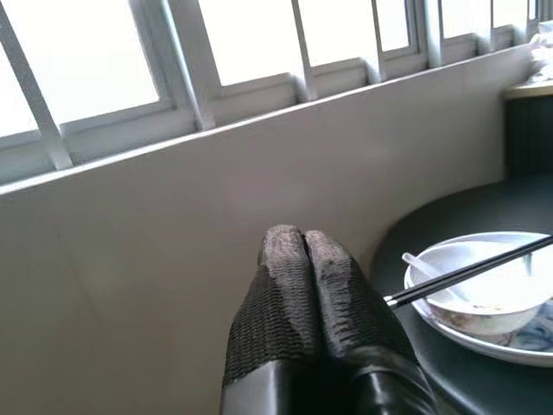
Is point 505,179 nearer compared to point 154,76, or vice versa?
point 154,76

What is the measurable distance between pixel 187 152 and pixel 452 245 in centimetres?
34.0

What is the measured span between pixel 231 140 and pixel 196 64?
0.397 feet

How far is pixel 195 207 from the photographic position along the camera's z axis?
1.438ft

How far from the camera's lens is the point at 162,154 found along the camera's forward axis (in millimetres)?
406

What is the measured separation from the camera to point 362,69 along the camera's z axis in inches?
26.28

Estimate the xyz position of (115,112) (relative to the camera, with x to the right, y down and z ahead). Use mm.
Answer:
(-211, -123, 447)

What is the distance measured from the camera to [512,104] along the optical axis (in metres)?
0.80

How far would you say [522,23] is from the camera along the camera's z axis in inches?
35.75

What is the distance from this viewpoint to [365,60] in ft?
2.17

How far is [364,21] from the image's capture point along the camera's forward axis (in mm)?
634

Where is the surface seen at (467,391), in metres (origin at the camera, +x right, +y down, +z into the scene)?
(0.166, 0.161, 0.304)

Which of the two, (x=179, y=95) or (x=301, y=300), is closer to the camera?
(x=301, y=300)

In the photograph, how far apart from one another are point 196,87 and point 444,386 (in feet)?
1.47

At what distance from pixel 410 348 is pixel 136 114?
476mm

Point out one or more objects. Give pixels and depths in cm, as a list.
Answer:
- spoon (421, 264): 39.3 cm
- white bowl (484, 298): 36.6 cm

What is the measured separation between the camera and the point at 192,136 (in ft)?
1.49

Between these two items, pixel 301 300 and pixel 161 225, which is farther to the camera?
pixel 161 225
